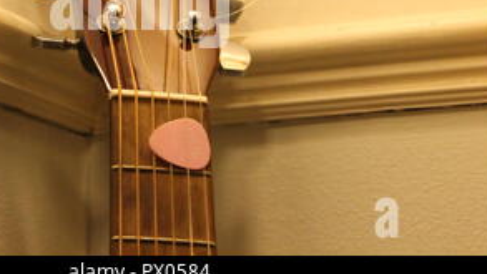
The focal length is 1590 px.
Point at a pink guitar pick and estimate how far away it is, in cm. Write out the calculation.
Location: (182, 143)
Opposite edges: (152, 133), (208, 153)
Apparent size = √((208 − 152)² + (153 − 133)²) = 59 px
Actual size ≈ 2.6 cm
Distance from the camera = focal length × actual size / apparent size = 1590 × 2.6 / 59 = 70.1 cm
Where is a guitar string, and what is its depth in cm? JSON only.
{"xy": [167, 77], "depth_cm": 71.0}
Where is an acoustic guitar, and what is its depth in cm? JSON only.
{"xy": [147, 40], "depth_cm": 72.0}
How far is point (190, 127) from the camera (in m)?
0.68
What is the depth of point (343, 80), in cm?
74.9
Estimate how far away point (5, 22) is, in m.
0.73
